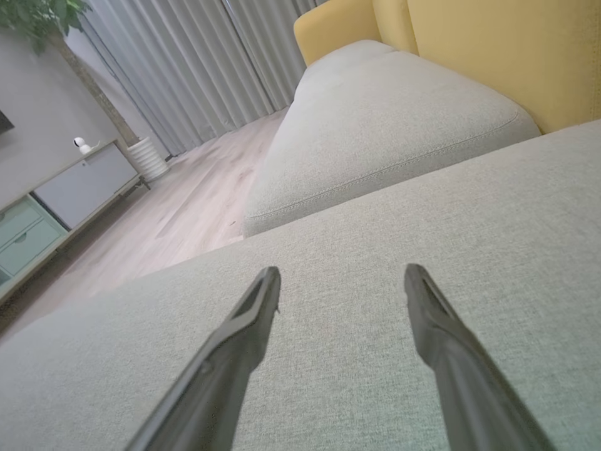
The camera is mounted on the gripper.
Q1. The point at (10, 88) and the point at (169, 41): which one is nearer to the camera?
A1. the point at (10, 88)

Q2. The point at (143, 383) and the point at (201, 25): which one is nearer to the camera?
A2. the point at (143, 383)

Q3. The point at (328, 115) and the point at (166, 323): which one is nearer to the camera?
A3. the point at (166, 323)

Q4. Could you estimate how far the point at (462, 191) is from the camera (inches)?
A4. 11.3 in

